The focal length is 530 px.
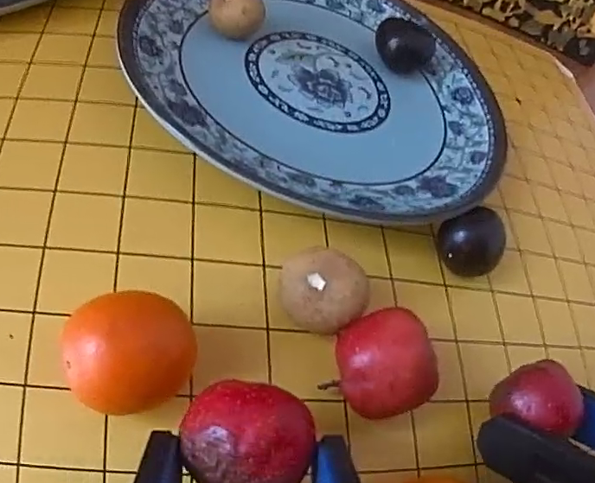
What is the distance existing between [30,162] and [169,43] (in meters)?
0.08

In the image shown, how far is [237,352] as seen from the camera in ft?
0.50

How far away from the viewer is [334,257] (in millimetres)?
153

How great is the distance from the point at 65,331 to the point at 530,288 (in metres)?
0.18

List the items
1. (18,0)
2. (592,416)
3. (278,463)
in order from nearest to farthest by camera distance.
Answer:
(278,463)
(592,416)
(18,0)

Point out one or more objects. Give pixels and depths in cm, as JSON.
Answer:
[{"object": "bruised red fruit", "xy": [247, 454], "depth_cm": 10.2}, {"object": "orange", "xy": [128, 352], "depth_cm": 11.5}]

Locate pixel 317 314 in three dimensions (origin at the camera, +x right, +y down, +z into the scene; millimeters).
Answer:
(6, 21, 150)

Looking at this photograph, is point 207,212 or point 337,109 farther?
point 337,109

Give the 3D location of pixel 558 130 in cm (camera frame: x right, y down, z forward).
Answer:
(16.3, -7.3, 29.7)

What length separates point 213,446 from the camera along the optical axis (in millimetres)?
102

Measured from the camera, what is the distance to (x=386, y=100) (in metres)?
0.24

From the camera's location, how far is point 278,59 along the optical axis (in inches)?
8.99

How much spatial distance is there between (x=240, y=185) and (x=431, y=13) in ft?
0.71

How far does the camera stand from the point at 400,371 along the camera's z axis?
0.452 ft

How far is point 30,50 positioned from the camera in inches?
7.70

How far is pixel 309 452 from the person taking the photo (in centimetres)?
11.0

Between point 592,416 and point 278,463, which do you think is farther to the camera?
point 592,416

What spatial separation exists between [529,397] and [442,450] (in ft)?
0.11
